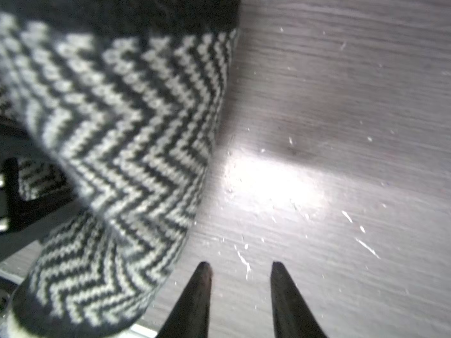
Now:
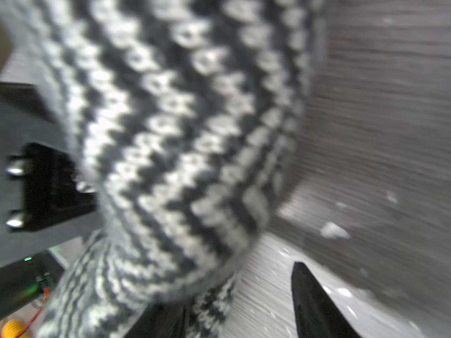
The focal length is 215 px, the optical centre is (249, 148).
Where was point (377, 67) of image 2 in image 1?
[282, 58]
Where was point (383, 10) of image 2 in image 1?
[283, 22]
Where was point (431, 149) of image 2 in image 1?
[313, 108]
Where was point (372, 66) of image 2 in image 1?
[280, 58]
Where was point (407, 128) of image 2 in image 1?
[300, 96]
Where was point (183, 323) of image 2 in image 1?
on the gripper
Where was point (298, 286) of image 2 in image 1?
on the gripper
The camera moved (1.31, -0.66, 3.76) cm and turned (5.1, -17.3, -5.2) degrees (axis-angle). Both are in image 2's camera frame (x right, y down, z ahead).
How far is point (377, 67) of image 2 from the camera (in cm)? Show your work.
Same point in image 1: (282, 58)
Lens distortion: small, but non-square pixels can throw off triangulation
Estimated depth ≈ 7.5 cm
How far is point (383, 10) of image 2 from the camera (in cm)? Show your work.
Same point in image 1: (283, 22)
Lens distortion: small, but non-square pixels can throw off triangulation
Estimated depth ≈ 7.1 cm
